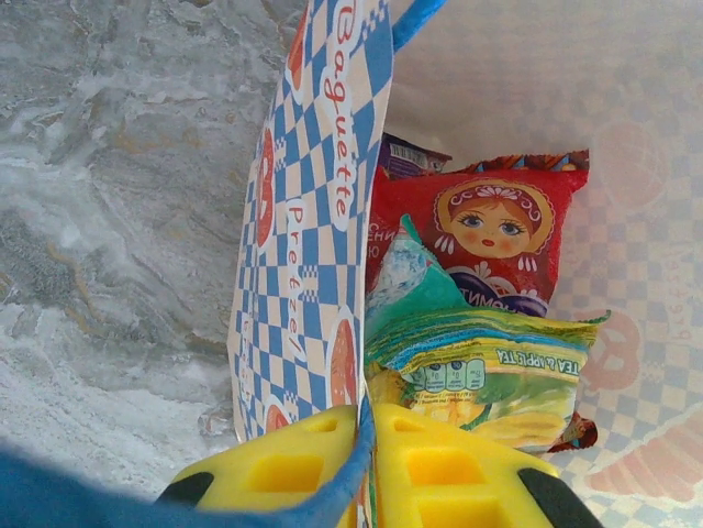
the spot at pixel (383, 232) observed depth: 10.1 in
the spot at pixel (177, 132) / the spot at pixel (383, 232) distance: 7.1 in
the spot at pixel (86, 322)/the spot at pixel (557, 238) closer to camera: the spot at pixel (557, 238)
camera depth of the spot at pixel (600, 486): 9.5 in
the spot at pixel (177, 132) depth estimate: 12.6 in
lens-to-spot at pixel (10, 255) distance: 10.8 in
camera depth of the spot at pixel (112, 325): 11.7 in
distance from the spot at pixel (557, 238) to the spot at pixel (10, 255): 13.4 in
